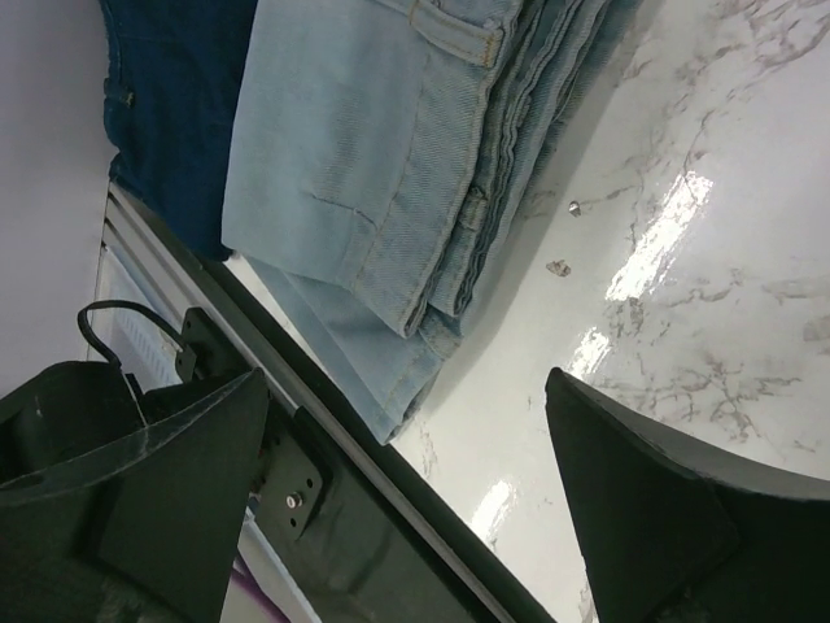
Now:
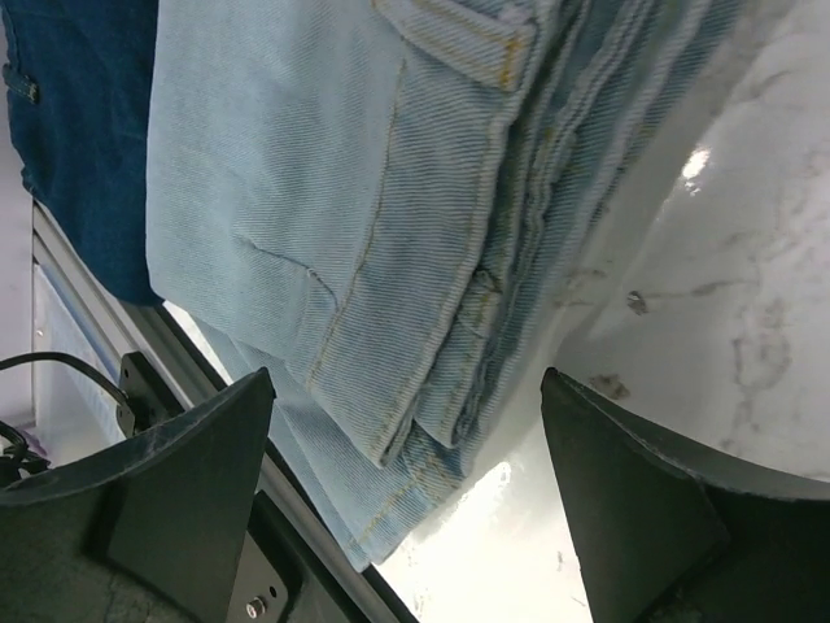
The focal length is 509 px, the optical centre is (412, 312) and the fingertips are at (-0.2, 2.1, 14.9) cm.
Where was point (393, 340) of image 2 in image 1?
[417, 239]
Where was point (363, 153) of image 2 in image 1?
[398, 122]
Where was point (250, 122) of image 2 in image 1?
[316, 109]
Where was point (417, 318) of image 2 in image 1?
[433, 222]
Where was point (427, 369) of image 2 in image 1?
[439, 257]
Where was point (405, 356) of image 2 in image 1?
[424, 249]
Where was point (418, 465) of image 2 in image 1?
[430, 334]
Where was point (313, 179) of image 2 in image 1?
[360, 145]
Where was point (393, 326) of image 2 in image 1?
[417, 230]
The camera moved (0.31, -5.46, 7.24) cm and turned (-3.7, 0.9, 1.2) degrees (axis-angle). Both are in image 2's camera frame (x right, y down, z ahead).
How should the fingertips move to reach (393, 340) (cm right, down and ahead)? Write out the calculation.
In image 1: (417, 239)
Lens distortion: small
Corrected for the turn = (417, 239) rotated by (3.7, -0.9, -1.2) degrees = (407, 205)
Parallax in y = 205 - 340 = -135 px
Pixels from centre = 205 - 312 = -107 px
Depth = (focal length × move down - pixels from centre × move ahead) / parallax = (509 × (-5.46) - (-107) × 7.24) / (-135) = (-2779.14 - (-774.68)) / (-135) = -2004.46 / (-135) = 14.8 cm
Right of the camera = (x - centre x) × depth / focal length = (393 - 412) × 14.8 / 509 = -0.6 cm
Down from the camera = (y - centre y) × depth / focal length = (340 - 312) × 14.8 / 509 = 0.8 cm
Offset = (right, down, depth) - fingertips = (-0.6, 0.8, 14.8) - (-0.2, 2.1, 14.9) = (-0.4, -1.3, -0.1) cm
Would the fingertips close on that exact spot? maybe
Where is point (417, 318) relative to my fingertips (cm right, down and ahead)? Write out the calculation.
In image 1: (433, 222)
Lens distortion: small
Corrected for the turn = (433, 222) rotated by (3.7, -0.9, -1.2) degrees = (423, 187)
Parallax in y = 187 - 318 = -131 px
Pixels from centre = 187 - 312 = -125 px
Depth = (focal length × move down - pixels from centre × move ahead) / parallax = (509 × (-5.46) - (-125) × 7.24) / (-131) = (-2779.14 - (-905)) / (-131) = -1874.14 / (-131) = 14.3 cm
Right of the camera = (x - centre x) × depth / focal length = (417 - 412) × 14.3 / 509 = 0.1 cm
Down from the camera = (y - centre y) × depth / focal length = (318 - 312) × 14.3 / 509 = 0.2 cm
Offset = (right, down, depth) - fingertips = (0.1, 0.2, 14.3) - (-0.2, 2.1, 14.9) = (0.3, -1.9, -0.6) cm
Would the fingertips close on that exact spot? maybe
